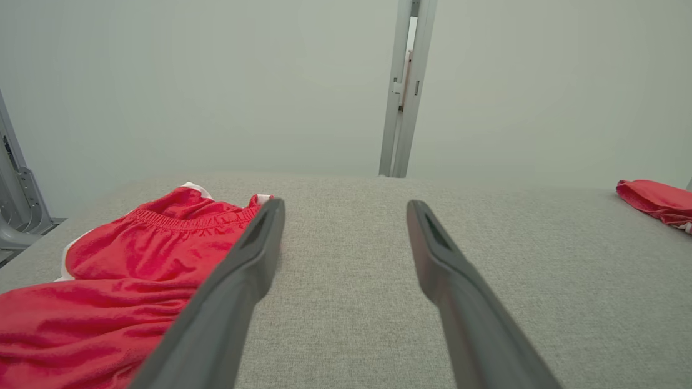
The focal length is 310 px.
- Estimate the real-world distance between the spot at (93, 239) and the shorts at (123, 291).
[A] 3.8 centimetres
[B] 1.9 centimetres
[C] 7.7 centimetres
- [C]
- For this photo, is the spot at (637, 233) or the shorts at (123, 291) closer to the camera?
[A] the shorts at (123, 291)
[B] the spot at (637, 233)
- [A]
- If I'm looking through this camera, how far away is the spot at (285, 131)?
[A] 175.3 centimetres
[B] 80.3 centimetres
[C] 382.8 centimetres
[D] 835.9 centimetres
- [B]
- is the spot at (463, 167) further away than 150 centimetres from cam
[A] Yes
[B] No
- [B]
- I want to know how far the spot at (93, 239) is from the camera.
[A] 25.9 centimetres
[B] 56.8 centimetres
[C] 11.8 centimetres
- [A]
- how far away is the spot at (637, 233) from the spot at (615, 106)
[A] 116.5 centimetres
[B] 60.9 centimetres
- [B]
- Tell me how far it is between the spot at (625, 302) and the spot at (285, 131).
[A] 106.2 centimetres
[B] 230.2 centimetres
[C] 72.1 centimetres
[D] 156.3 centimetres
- [C]
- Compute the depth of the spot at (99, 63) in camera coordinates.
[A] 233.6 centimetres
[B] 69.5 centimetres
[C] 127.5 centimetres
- [B]
